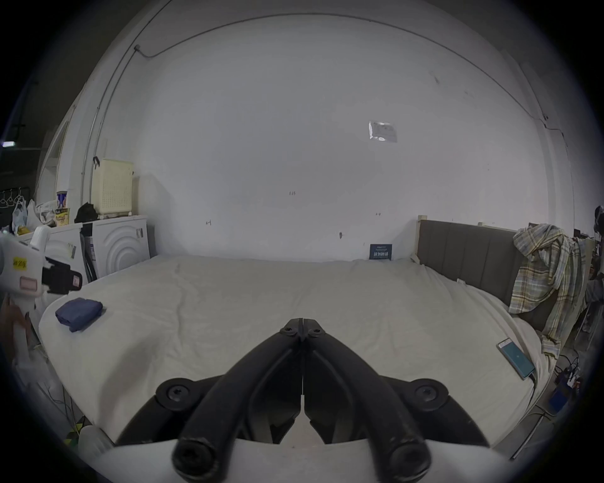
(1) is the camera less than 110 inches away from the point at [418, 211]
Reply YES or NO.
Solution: YES.
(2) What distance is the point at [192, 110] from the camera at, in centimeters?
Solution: 109.0 centimeters.
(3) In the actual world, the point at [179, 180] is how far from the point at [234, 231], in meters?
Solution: 0.667 meters.
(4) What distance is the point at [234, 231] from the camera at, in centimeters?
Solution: 123.7 centimeters.
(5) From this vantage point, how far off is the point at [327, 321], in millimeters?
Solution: 510 millimeters.
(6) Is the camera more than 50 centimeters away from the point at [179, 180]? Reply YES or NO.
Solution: YES.
